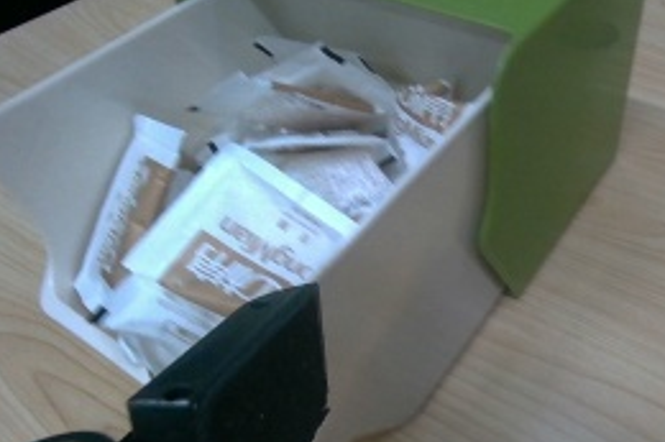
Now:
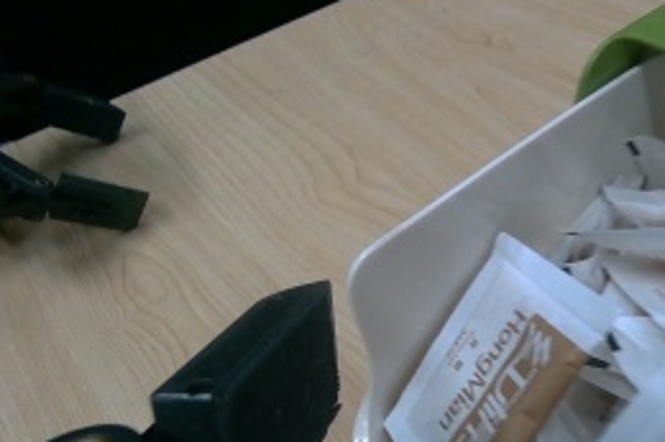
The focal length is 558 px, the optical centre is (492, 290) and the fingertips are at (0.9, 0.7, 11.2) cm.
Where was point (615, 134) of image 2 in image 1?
[239, 37]
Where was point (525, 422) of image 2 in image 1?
[136, 229]
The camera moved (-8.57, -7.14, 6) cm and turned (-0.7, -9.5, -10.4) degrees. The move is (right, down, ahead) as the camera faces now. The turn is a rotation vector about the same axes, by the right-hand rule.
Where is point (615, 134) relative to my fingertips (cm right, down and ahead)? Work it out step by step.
In image 1: (239, 37)
Lens distortion: small
Without the rotation = (239, 37) rotated by (0.7, 9.5, 10.4) degrees = (389, 10)
Parallax in x = 389 - 615 = -226 px
Pixels from centre = 389 - 492 = -103 px
Depth = (focal length * move right - pixels from centre * move ahead) / parallax = (558 * (-8.57) - (-103) * 6) / (-226) = (-4782.06 - (-618)) / (-226) = -4164.06 / (-226) = 18.4 cm
Right of the camera = (x - centre x) * depth / focal length = (615 - 492) * 18.4 / 558 = 4.1 cm
Down from the camera = (y - centre y) * depth / focal length = (134 - 290) * 18.4 / 558 = -5.1 cm
From the fingertips = (right, down, depth) - fingertips = (4.1, -5.1, 18.4) - (0.9, 0.7, 11.2) = (3.2, -5.8, 7.2) cm
Would closing now pinch that exact spot? no
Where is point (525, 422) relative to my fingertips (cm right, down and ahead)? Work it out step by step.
In image 1: (136, 229)
Lens distortion: small
Without the rotation = (136, 229) rotated by (0.7, 9.5, 10.4) degrees = (269, 177)
Parallax in x = 269 - 525 = -256 px
Pixels from centre = 269 - 492 = -223 px
Depth = (focal length * move right - pixels from centre * move ahead) / parallax = (558 * (-8.57) - (-223) * 6) / (-256) = (-4782.06 - (-1338)) / (-256) = -3444.06 / (-256) = 13.5 cm
Right of the camera = (x - centre x) * depth / focal length = (525 - 492) * 13.5 / 558 = 0.8 cm
Down from the camera = (y - centre y) * depth / focal length = (422 - 290) * 13.5 / 558 = 3.2 cm
From the fingertips = (right, down, depth) - fingertips = (0.8, 3.2, 13.5) - (0.9, 0.7, 11.2) = (-0.1, 2.5, 2.3) cm
Would closing now pinch that exact spot? no
